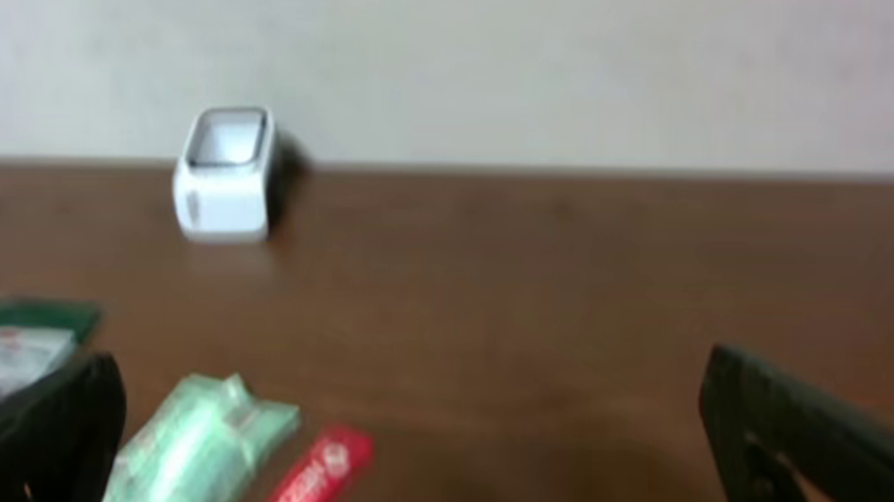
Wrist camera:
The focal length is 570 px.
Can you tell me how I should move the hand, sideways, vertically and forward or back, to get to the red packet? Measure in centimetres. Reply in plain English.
The fingertips need to go 3.9 centimetres to the left, 22.1 centimetres down and 17.7 centimetres forward.
